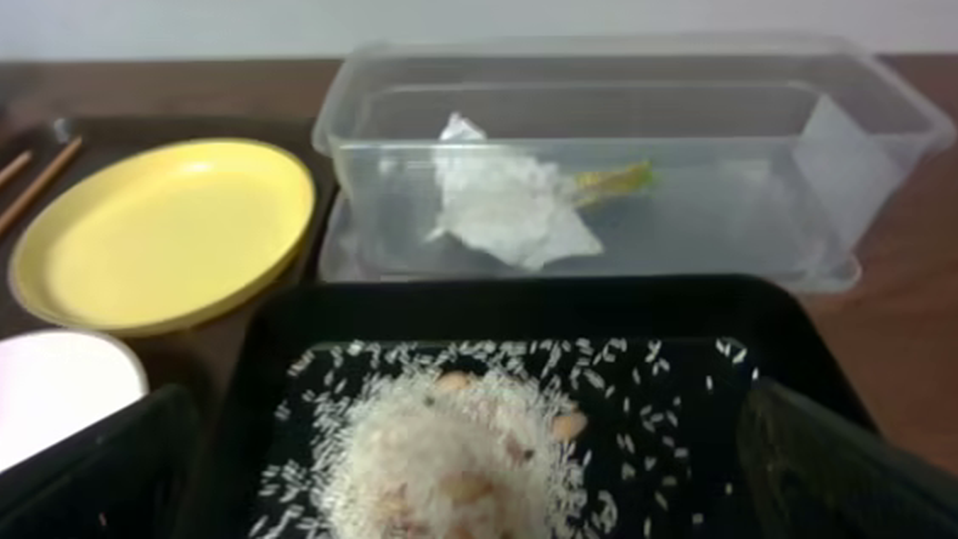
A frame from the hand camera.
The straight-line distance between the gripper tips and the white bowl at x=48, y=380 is 25.4 centimetres.
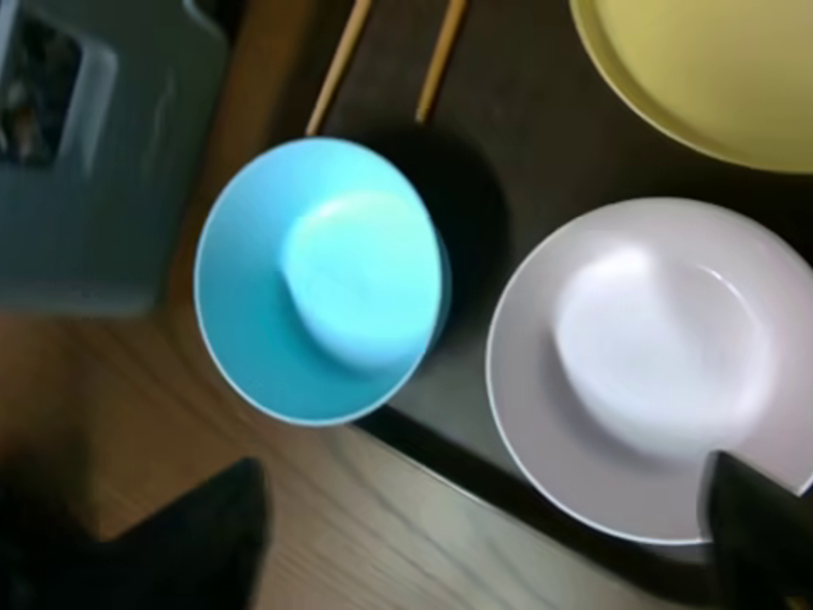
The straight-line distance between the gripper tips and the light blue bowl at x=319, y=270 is 20.4 centimetres.
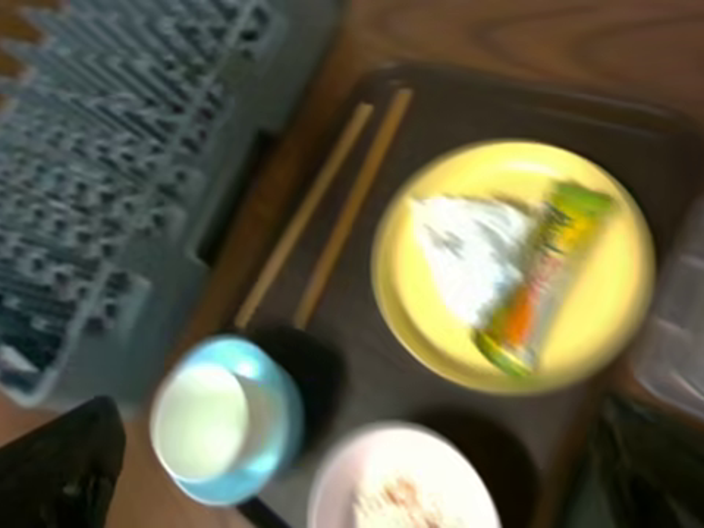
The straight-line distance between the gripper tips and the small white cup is 24.5 centimetres.
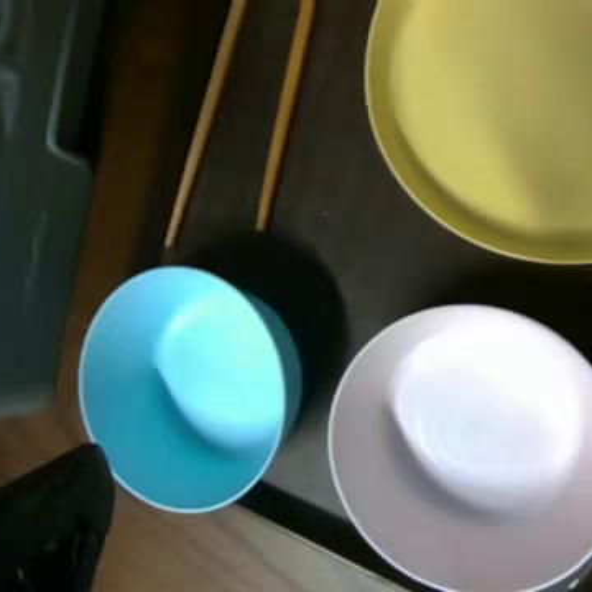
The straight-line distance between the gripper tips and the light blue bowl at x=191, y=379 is 23.2 centimetres.
